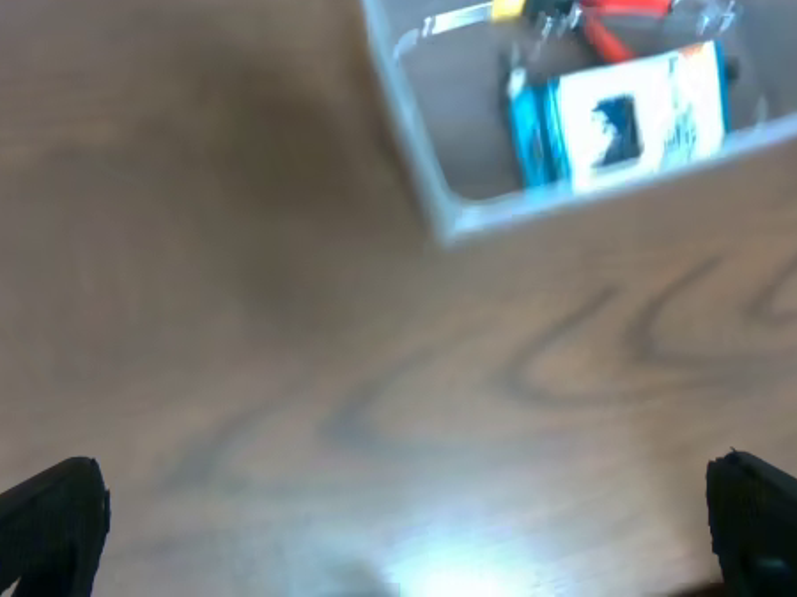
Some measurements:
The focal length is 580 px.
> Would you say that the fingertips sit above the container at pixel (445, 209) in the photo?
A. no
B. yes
A.
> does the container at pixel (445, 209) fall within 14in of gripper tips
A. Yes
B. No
A.
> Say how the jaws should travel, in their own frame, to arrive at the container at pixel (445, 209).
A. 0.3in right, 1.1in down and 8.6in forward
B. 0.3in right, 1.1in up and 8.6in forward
A.
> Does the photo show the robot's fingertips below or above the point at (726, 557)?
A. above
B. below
A.
